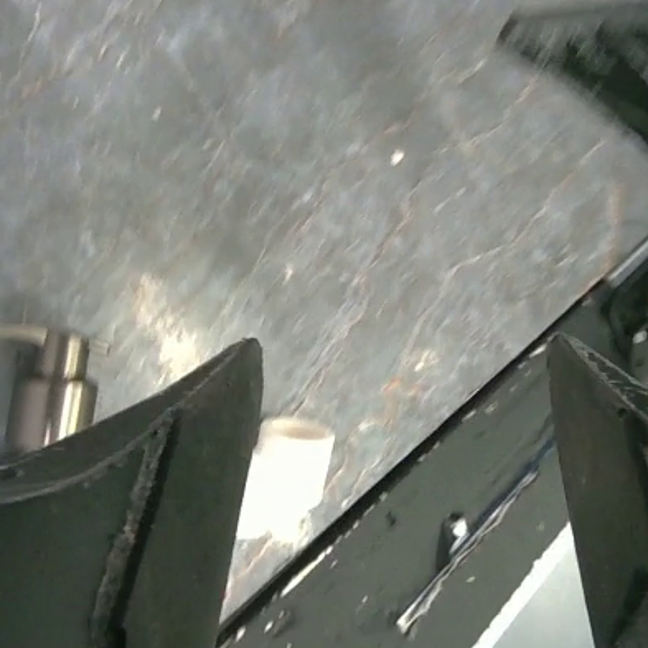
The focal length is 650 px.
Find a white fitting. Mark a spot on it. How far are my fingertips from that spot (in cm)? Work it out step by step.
Where the fingertips would meet: at (406, 355), depth: about 14.9 cm
White fitting: at (292, 454), depth: about 31.7 cm
Ahead = object depth - fingertip depth = 31.7 - 14.9 = 16.8 cm
Right of the fingertips: about -5.8 cm
Down from the fingertips: about 7.0 cm
Straight-line distance = sqrt(ahead^2 + right^2 + down^2) = sqrt(16.8^2 + (-5.8)^2 + 7.0^2) = 19.1 cm
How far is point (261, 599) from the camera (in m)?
0.305
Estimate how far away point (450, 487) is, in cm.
37.8
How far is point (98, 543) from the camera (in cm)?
7.1
